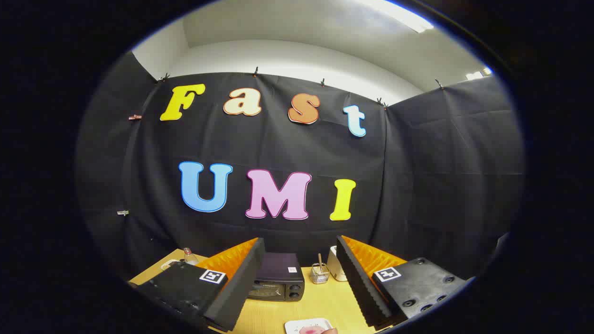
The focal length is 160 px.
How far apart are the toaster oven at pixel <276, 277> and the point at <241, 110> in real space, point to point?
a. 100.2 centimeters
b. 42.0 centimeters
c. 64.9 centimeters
a
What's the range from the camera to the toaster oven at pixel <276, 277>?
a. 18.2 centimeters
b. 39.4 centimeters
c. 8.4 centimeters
b
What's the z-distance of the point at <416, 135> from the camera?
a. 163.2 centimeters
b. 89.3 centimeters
b
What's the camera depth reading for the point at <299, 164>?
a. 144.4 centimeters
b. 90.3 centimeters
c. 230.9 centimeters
b
